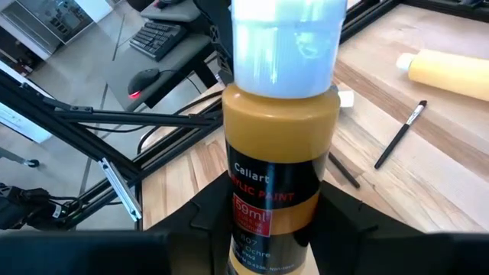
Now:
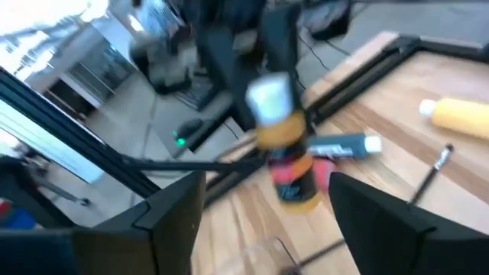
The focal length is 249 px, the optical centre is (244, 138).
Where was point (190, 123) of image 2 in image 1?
[146, 73]
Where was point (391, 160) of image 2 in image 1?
[363, 117]
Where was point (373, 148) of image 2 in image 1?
[344, 104]
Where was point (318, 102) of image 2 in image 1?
hidden
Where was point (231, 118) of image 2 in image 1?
[194, 73]
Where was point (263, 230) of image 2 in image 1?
hidden
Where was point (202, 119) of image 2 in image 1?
[161, 69]
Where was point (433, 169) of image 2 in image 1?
[405, 126]
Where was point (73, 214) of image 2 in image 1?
[20, 175]
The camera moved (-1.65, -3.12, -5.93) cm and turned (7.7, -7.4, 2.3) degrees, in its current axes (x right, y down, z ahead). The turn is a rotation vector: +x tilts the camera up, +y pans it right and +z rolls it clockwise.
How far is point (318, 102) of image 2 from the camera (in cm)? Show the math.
In image 1: hidden, so can't triangulate
Estimated depth ≈ 65.6 cm
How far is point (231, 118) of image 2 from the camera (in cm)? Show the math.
In image 1: (194, 73)
Lens distortion: small
Without the rotation = (194, 73) rotated by (-7.7, 7.4, -2.3) degrees = (226, 110)
Disparity in y = 110 - 118 = -8 px, too small to triangulate
Estimated depth ≈ 89.9 cm
